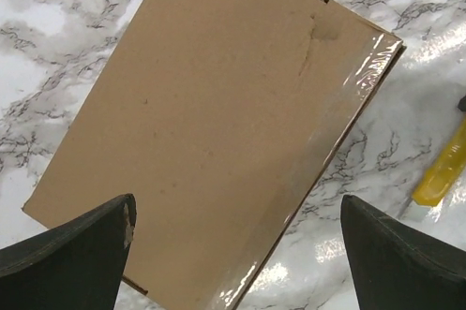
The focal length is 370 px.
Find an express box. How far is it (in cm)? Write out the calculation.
Location: (212, 125)
Opposite edges: (107, 61), (310, 192)
Size in the image = sqrt((310 - 107)**2 + (192 - 61)**2) = 242 px
Actual size ~ 18.2 cm
Depth = focal length * actual size / size in the image = 370 * 18.2 / 242 = 27.8 cm
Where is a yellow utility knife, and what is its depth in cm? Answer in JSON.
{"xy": [455, 157], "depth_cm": 30.6}
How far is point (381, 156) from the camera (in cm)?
32.1
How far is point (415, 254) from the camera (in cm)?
8.7
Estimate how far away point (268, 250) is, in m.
0.269
